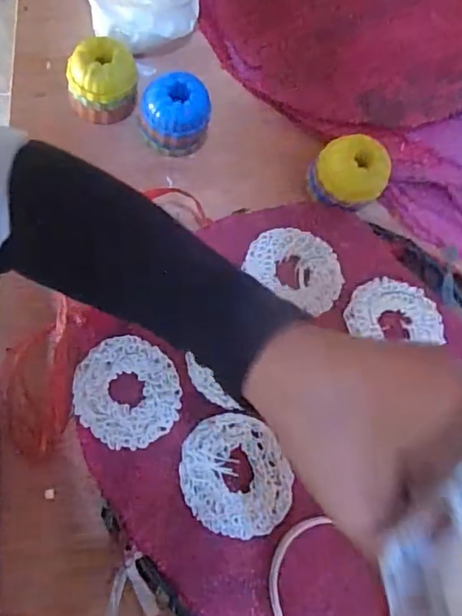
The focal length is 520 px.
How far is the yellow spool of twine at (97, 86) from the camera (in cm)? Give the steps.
Edge pixels: (100, 36), (100, 124)
True size ≈ 7.9 cm
Size in pixels = 124 − 36 = 88 px
Depth = focal length × true size / size in pixels = 520 × 7.9 / 88 = 46.7 cm
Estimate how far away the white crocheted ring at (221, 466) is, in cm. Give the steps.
Edge pixels: (236, 413), (236, 540)
True size ≈ 9.1 cm
Size in pixels = 540 − 413 = 127 px
Depth = focal length × true size / size in pixels = 520 × 9.1 / 127 = 37.3 cm
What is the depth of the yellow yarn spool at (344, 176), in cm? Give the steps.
Edge pixels: (308, 172), (392, 172)
True size ≈ 7.2 cm
Size in pixels = 392 − 308 = 84 px
Depth = focal length × true size / size in pixels = 520 × 7.2 / 84 = 44.6 cm
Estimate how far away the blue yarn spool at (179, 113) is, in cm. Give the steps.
Edge pixels: (174, 71), (174, 156)
True size ≈ 7.6 cm
Size in pixels = 156 − 71 = 85 px
Depth = focal length × true size / size in pixels = 520 × 7.6 / 85 = 46.5 cm
